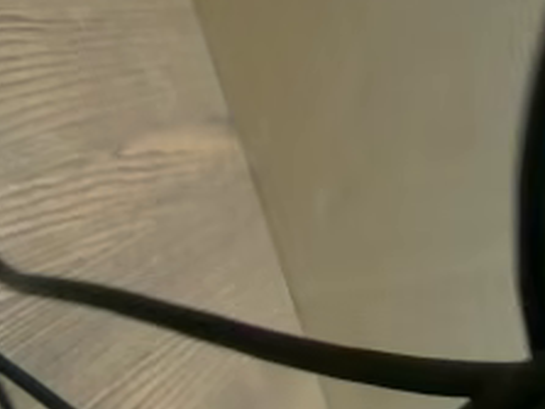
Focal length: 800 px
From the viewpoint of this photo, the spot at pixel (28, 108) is 57 centimeters away.
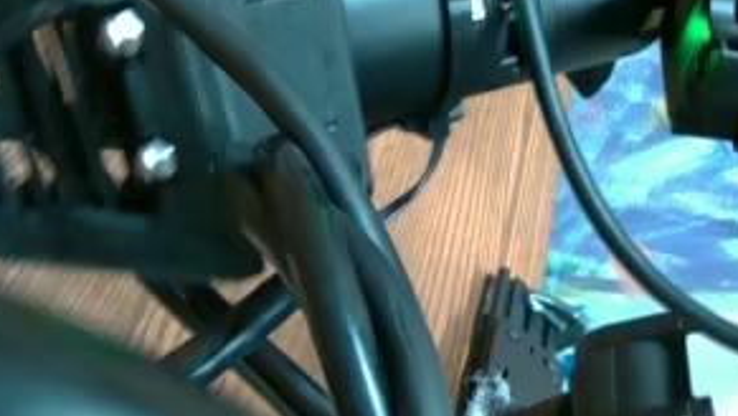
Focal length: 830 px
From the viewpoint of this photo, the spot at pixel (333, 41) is 15 centimeters away.
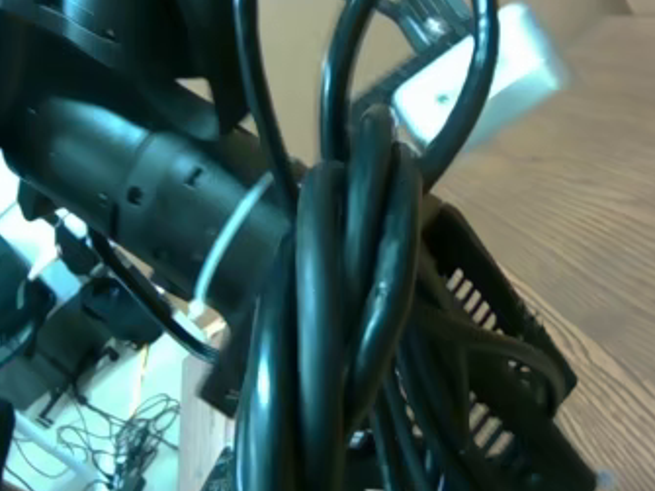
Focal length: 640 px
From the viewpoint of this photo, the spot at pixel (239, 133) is 20 centimeters away.
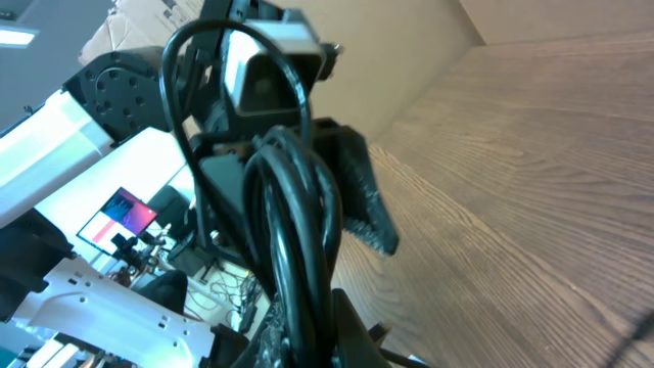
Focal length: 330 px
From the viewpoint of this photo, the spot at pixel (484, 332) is 36 centimeters away.
